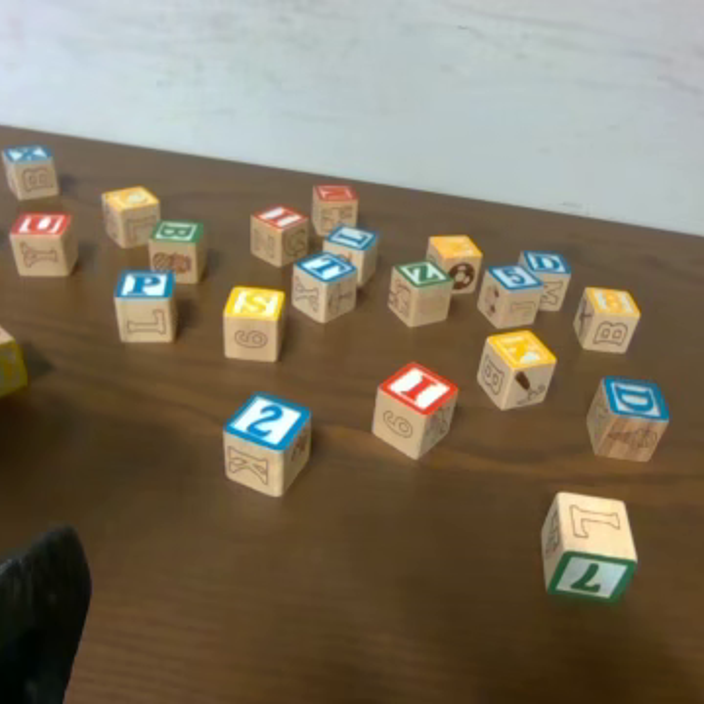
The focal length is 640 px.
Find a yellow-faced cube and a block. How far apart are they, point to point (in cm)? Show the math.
Yellow-faced cube: pixel (257, 304), depth ≈ 35.4 cm
Block: pixel (270, 427), depth ≈ 28.0 cm
Gap across the image ≈ 6.4 cm
Depth gap = 35.4 − 28.0 = 7.4 cm
Total distance = √(gap across the image² + depth gap²) = √(6.4² + 7.4²) = 9.8 cm
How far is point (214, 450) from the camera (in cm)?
30.6
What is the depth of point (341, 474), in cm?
30.4
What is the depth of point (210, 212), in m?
0.508
